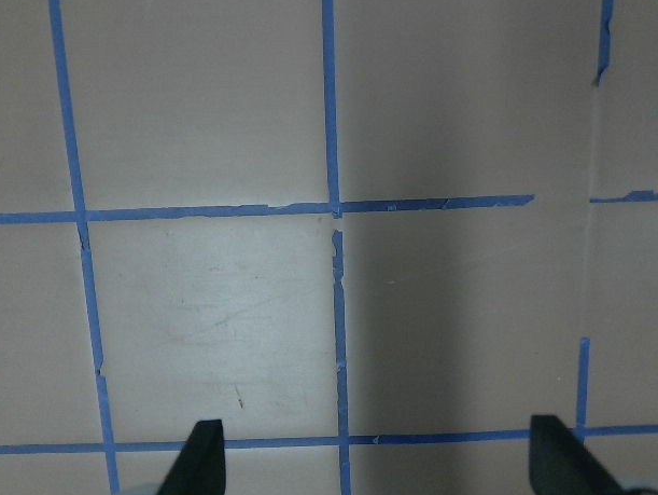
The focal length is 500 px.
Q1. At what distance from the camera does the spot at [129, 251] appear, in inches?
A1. Roughly 18.9 inches.

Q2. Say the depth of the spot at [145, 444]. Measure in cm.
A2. Roughly 51.8 centimeters.

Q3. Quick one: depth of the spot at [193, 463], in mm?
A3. Roughly 120 millimeters.

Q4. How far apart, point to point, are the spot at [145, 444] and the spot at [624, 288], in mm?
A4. Roughly 504 millimeters.

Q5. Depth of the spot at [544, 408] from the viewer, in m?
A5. Roughly 0.503 meters.

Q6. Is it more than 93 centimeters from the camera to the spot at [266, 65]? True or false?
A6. False.

